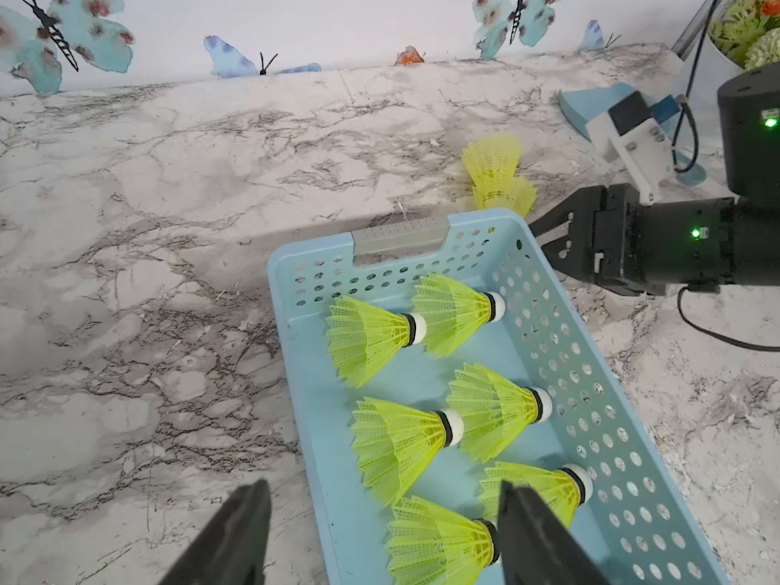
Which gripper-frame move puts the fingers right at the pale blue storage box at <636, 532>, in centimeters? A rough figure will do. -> Right 17 cm; down 19 cm; forward 12 cm
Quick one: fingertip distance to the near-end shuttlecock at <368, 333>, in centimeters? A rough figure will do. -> 22 cm
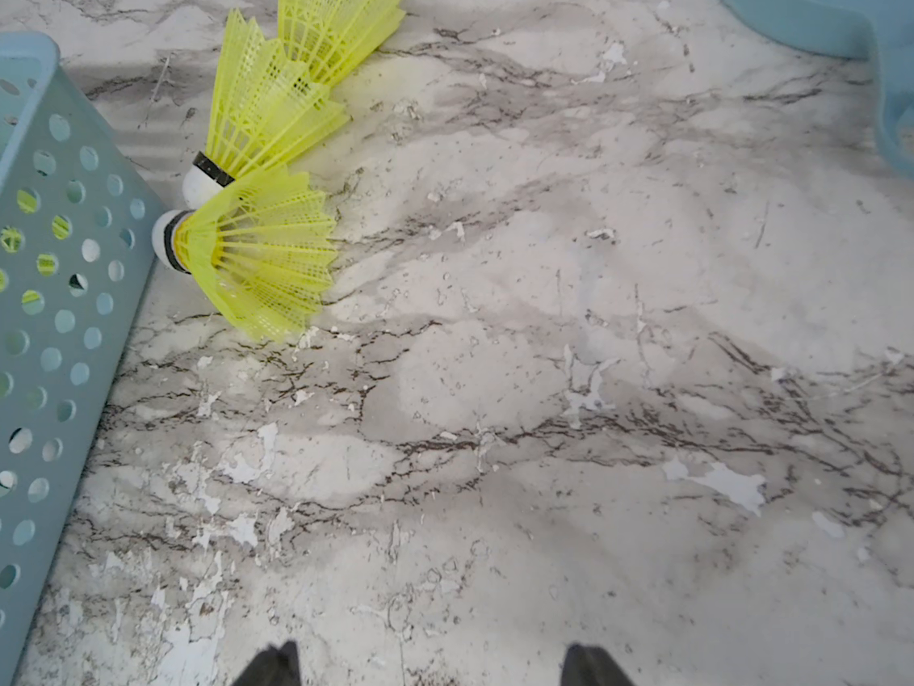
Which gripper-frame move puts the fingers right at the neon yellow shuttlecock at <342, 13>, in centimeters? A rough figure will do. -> Left 3 cm; up 11 cm; forward 22 cm
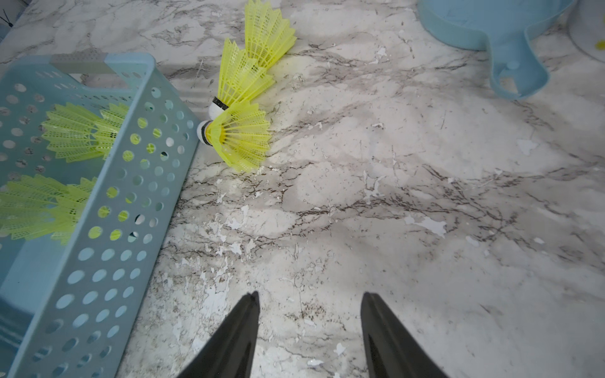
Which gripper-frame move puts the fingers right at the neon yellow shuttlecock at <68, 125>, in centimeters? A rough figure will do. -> Left 26 cm; up 4 cm; forward 17 cm
